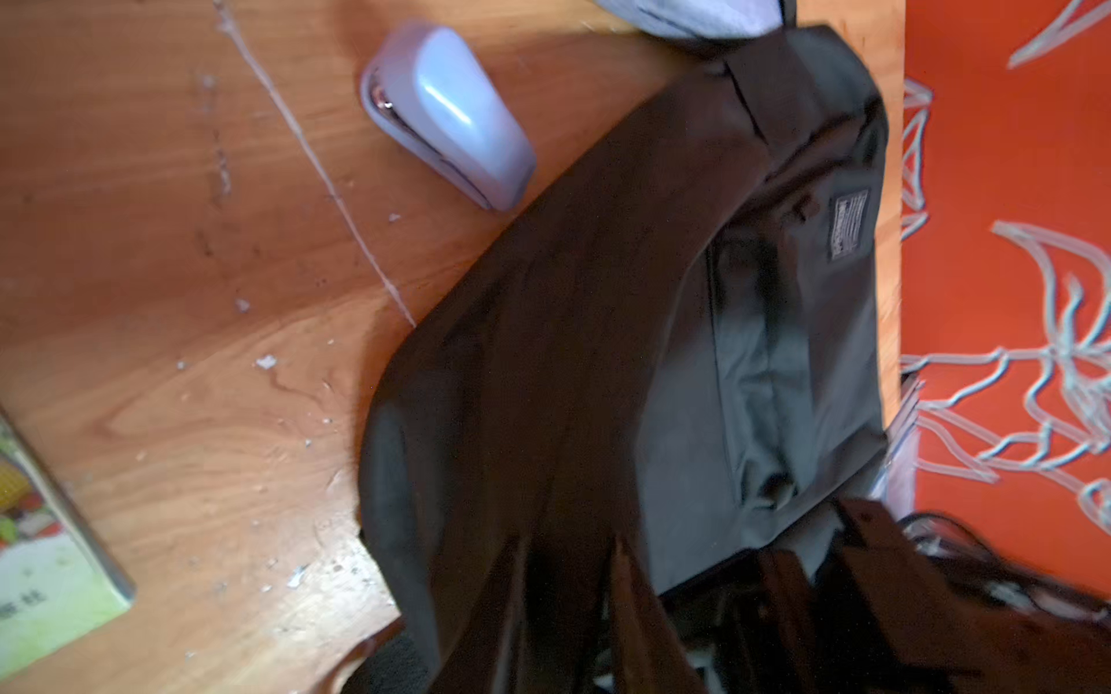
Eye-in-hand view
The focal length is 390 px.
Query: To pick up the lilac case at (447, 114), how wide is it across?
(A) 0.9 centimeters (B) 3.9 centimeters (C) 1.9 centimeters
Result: B
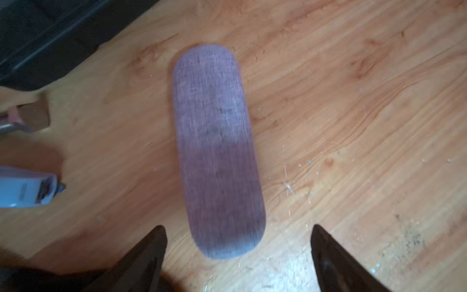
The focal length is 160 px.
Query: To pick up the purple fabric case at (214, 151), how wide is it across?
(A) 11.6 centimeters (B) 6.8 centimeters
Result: B
